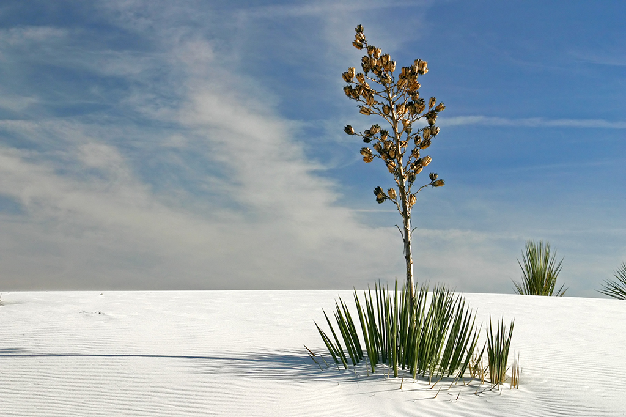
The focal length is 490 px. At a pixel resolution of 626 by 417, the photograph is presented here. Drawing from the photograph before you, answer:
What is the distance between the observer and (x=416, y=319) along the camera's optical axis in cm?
439

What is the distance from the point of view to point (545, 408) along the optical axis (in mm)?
4109

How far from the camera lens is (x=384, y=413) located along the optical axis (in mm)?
3717

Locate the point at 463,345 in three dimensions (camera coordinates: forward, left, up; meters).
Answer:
(4.85, -1.48, -1.35)

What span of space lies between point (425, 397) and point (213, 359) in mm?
2174

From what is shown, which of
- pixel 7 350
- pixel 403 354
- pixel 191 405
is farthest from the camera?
pixel 7 350

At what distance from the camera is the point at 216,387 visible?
4141 millimetres

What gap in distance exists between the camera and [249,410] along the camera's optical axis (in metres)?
3.73

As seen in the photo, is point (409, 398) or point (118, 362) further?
point (118, 362)

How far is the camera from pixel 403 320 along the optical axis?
14.5 feet

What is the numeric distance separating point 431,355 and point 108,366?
10.1ft

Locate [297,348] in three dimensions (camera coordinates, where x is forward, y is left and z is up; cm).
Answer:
(568, 18, -161)

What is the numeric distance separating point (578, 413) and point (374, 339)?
178cm

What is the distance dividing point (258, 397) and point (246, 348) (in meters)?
1.68

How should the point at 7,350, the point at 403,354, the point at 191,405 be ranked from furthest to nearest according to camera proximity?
the point at 7,350
the point at 403,354
the point at 191,405

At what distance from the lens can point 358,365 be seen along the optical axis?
4.73m

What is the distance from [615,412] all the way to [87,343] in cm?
539

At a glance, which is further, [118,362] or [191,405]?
[118,362]

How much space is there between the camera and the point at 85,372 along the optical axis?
464cm

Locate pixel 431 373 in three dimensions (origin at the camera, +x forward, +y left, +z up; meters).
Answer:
(4.52, -1.09, -1.51)

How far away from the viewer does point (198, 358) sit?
199 inches

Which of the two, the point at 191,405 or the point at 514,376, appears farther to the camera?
the point at 514,376

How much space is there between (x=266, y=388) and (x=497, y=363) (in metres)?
2.19
